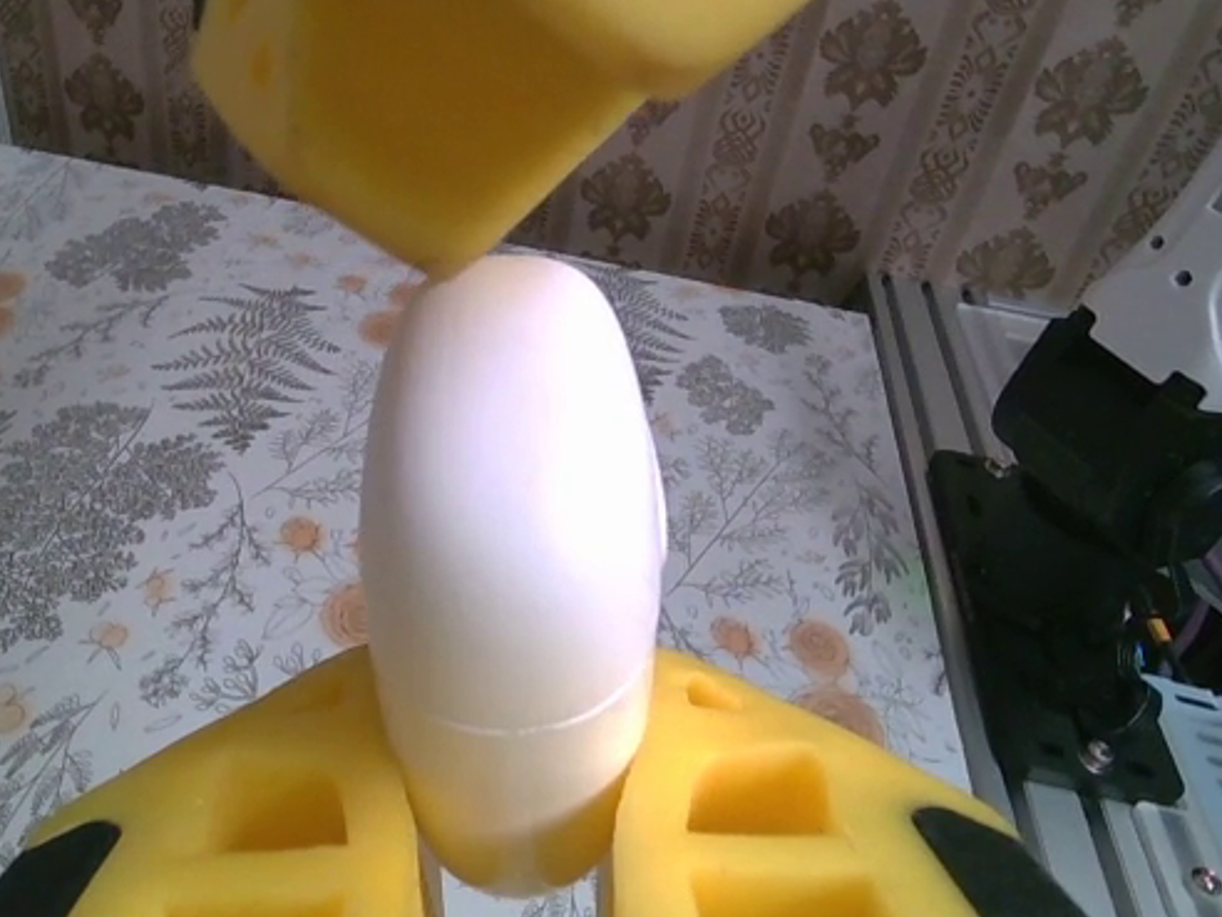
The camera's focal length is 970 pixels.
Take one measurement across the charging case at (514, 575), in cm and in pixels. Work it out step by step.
Real span ≈ 4.7 cm
Edges: (514, 257), (514, 890)
Span in pixels = 890 - 257 = 633 px
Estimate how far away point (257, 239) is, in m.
0.664
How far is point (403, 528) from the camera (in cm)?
6.2
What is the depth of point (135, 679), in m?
0.381
